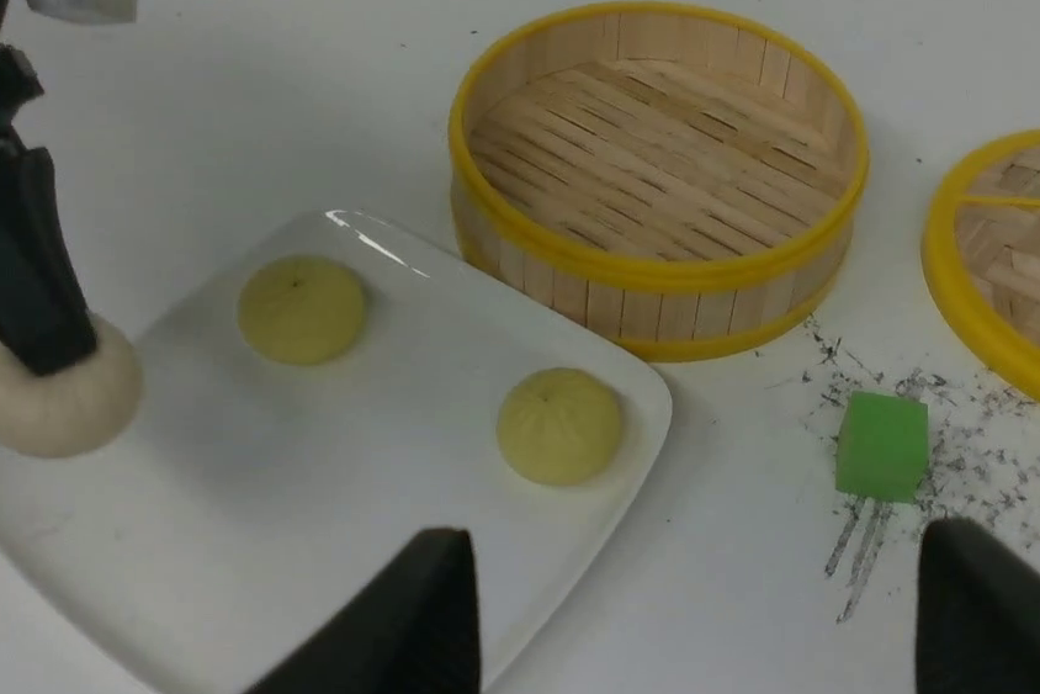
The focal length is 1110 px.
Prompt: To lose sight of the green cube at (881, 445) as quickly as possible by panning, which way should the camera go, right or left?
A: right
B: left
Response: B

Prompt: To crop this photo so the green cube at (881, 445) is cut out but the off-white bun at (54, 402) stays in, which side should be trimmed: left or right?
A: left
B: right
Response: B

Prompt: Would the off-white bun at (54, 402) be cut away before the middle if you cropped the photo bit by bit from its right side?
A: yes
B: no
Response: B

